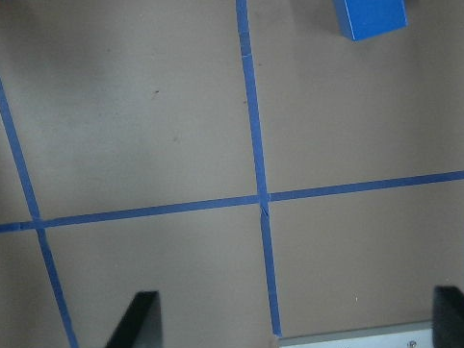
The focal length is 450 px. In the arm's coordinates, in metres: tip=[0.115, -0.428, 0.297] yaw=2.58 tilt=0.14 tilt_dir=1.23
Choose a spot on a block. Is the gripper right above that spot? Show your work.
Block: pixel (369, 2)
Where the gripper would land: (263, 119)
Gap right in the picture ≈ 0.091 m
Gap up in the picture ≈ 0.111 m
Picture right, in the arm's axes = (cos(yaw), sin(yaw)) = (cos(2.58), sin(2.58)) = (-0.846, 0.533)
Picture up, in the arm's axes = (-sin(yaw), cos(yaw)) = (-0.533, -0.846)
Move = gap right × picture right + gap up × picture up = 0.091 × (-0.846, 0.533) + 0.111 × (-0.533, -0.846) = (-0.136, -0.045) m
New position = tip + move = (0.115, -0.428) + (-0.136, -0.045) = (-0.021, -0.473) m
Distance to move = √((-0.136)² + (-0.045)²) = 0.143 m
Lined up (within 0.02 m)? 0.143 ≥ 0.02, so no
